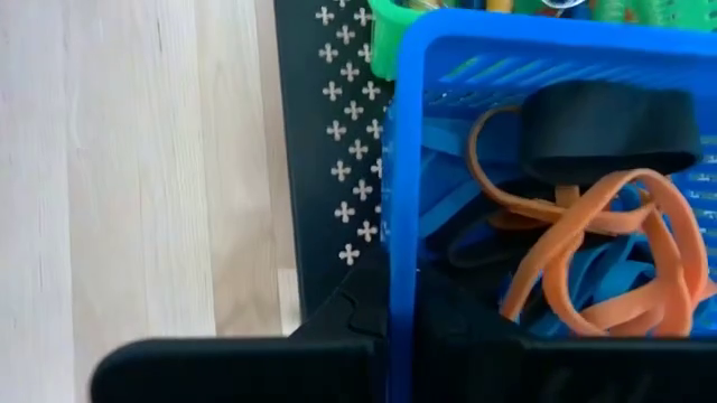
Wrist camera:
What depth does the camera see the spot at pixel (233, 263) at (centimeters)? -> Close to 27.6cm.
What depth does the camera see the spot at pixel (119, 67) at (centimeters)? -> Close to 27.4cm.
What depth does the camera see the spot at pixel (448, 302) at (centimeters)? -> Close to 7.0cm.
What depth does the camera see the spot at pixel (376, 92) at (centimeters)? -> Close to 14.5cm.
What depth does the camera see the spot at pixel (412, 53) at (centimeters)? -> Close to 7.3cm.
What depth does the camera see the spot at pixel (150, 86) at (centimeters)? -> Close to 27.7cm.
